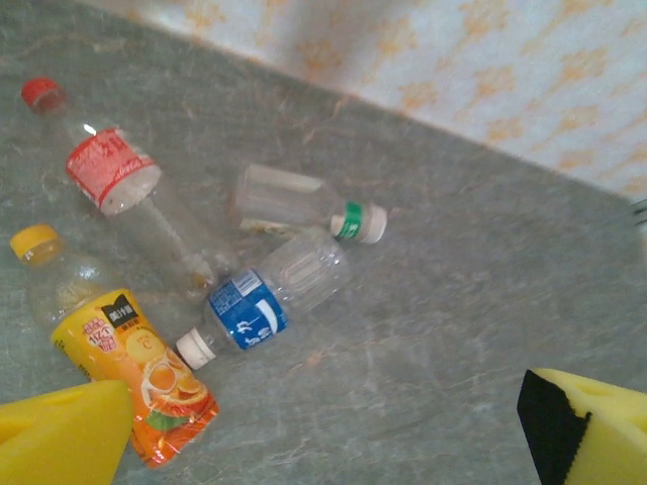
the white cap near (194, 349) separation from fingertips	26.0 cm
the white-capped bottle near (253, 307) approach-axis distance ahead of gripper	19.8 cm
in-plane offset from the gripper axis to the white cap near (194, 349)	left: 10.6 cm / down: 14.8 cm
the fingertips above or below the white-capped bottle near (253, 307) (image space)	below
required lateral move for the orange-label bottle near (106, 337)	left
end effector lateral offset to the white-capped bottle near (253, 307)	left: 5.7 cm
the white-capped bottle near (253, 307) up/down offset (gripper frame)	down: 11.6 cm
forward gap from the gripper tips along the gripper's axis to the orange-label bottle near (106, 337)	15.2 cm
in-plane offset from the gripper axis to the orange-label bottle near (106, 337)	left: 15.4 cm / down: 11.1 cm
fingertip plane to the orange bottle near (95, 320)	15.7 cm
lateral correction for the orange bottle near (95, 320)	left
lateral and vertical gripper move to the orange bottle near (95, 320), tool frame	left: 16.2 cm / down: 10.0 cm
